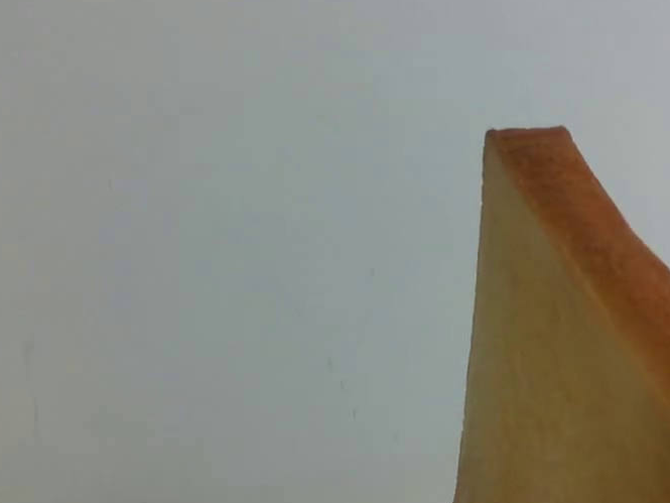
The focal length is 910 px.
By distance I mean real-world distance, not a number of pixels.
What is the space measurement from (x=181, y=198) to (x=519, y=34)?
8.09 inches

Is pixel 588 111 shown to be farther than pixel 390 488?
No

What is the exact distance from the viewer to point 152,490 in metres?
0.569

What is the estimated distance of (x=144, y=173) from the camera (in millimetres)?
484

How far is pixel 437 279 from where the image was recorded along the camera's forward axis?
1.837 feet

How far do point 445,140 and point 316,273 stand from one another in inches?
4.23

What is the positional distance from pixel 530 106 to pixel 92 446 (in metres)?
0.323

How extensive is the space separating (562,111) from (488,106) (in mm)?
49

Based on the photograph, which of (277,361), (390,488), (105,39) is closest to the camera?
(105,39)

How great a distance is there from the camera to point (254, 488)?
58.9cm

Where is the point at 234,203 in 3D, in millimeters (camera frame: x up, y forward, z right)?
(26, 503, -54)

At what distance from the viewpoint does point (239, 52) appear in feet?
1.542

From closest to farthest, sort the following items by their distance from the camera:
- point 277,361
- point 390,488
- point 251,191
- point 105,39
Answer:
point 105,39 < point 251,191 < point 277,361 < point 390,488

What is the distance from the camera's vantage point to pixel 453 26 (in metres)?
0.493

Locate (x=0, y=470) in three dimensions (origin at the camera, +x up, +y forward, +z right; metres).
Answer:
(-0.125, 0.536, -0.189)

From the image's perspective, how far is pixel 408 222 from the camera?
53.7 cm

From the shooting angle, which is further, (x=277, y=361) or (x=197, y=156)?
(x=277, y=361)

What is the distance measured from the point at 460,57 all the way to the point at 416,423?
24.5cm

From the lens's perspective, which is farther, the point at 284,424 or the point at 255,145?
the point at 284,424

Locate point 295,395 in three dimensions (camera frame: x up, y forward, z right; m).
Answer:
(-0.090, 0.568, -0.024)

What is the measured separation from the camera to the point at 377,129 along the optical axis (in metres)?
0.506

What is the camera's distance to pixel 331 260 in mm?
534
